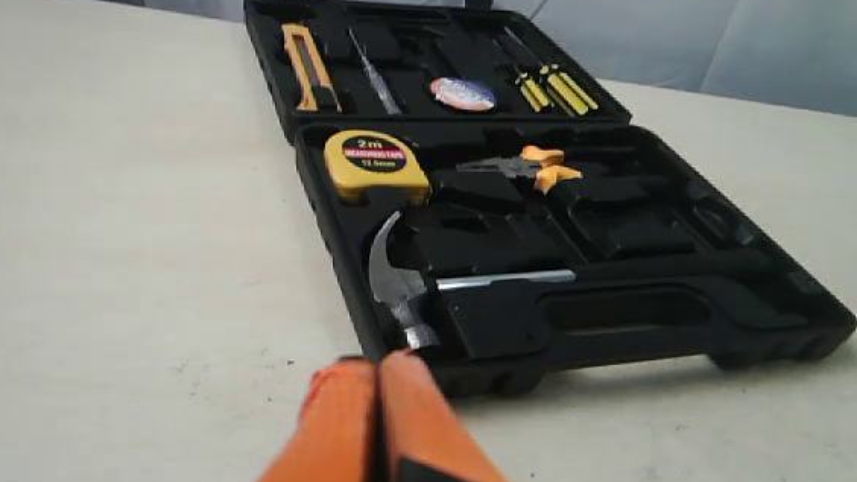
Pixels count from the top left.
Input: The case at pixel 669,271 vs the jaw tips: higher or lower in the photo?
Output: higher
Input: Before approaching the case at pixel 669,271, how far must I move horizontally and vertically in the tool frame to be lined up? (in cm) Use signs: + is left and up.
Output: -15.8, -9.8
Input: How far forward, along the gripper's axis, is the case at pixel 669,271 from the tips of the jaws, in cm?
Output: 26.4
